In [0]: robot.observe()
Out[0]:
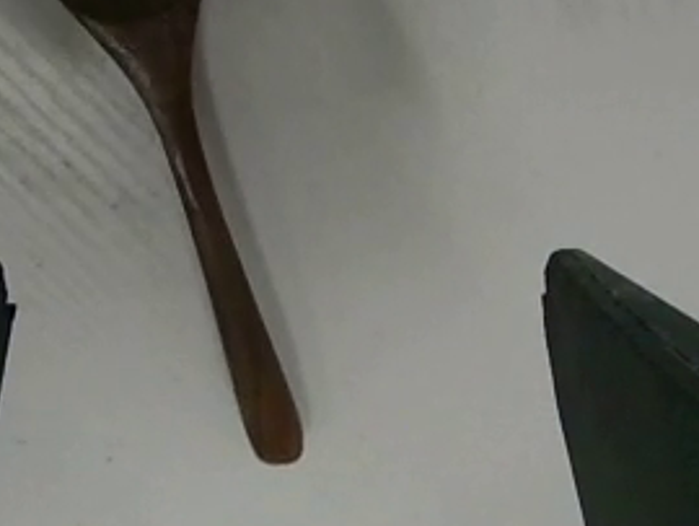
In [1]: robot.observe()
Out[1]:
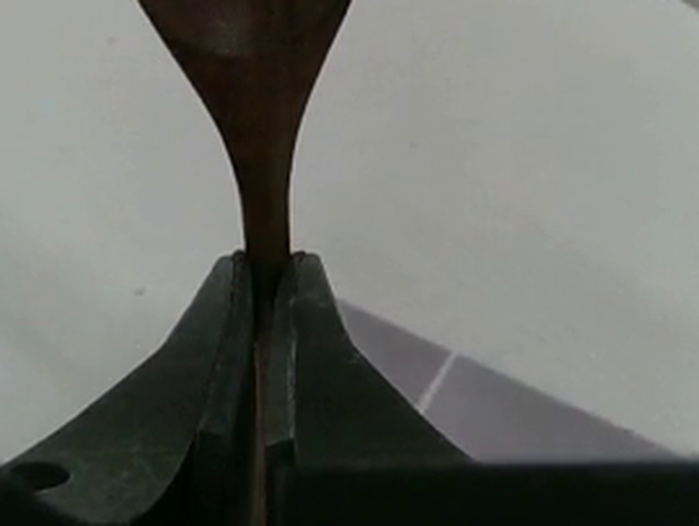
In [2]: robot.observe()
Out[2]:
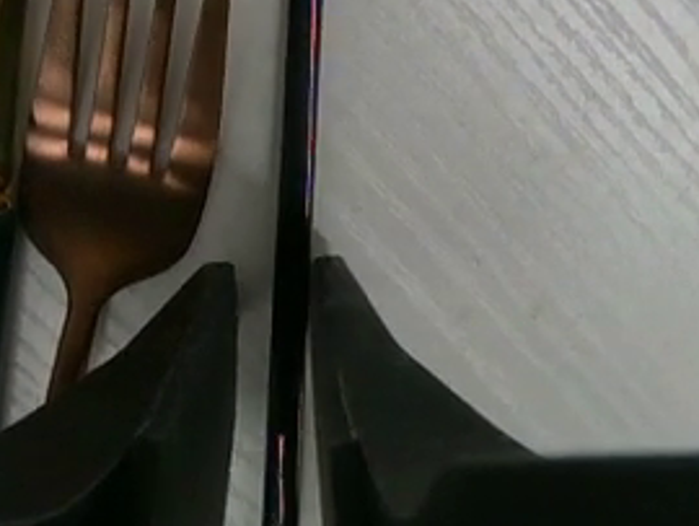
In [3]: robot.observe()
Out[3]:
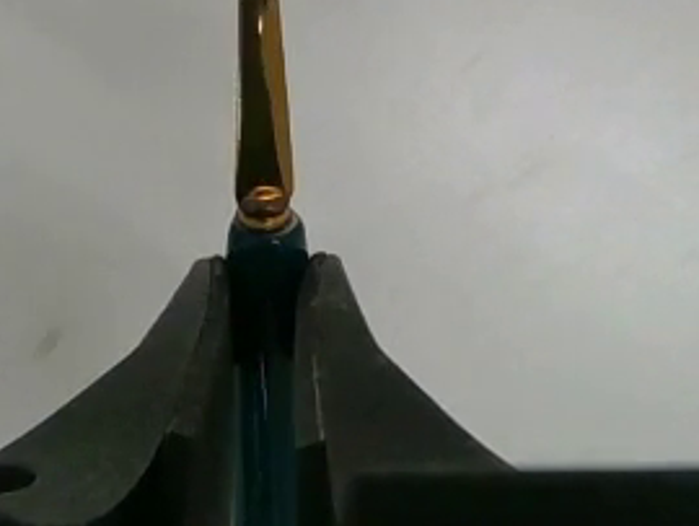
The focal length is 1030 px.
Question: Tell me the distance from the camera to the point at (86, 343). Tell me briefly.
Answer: Looks like 0.275m.

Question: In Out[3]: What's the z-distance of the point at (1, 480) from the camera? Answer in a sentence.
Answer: Its depth is about 0.073m.

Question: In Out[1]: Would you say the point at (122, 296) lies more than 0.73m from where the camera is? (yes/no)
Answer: No

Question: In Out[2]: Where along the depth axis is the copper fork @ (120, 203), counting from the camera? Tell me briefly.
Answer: 0.144m or so.

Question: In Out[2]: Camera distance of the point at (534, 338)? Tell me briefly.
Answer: Looks like 0.159m.

